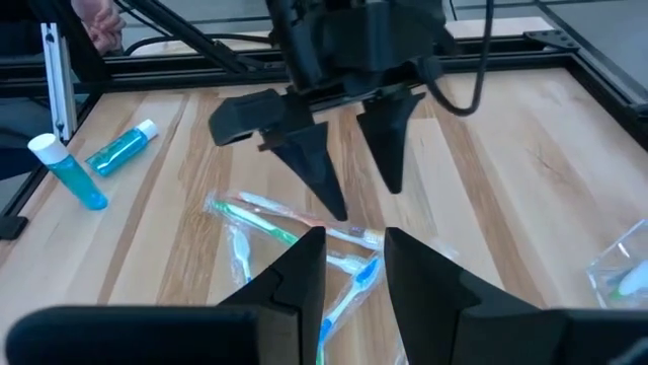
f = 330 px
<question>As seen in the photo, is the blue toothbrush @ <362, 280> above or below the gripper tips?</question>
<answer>below</answer>
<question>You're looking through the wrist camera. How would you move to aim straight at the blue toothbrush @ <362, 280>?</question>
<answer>right by 0.9 inches, down by 5.1 inches</answer>
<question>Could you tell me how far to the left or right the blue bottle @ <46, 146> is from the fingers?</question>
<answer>left by 10.5 inches</answer>
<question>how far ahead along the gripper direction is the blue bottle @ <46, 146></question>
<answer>7.7 inches</answer>
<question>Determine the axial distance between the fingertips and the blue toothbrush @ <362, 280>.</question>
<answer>5.8 inches</answer>
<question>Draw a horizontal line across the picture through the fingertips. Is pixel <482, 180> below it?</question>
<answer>no</answer>
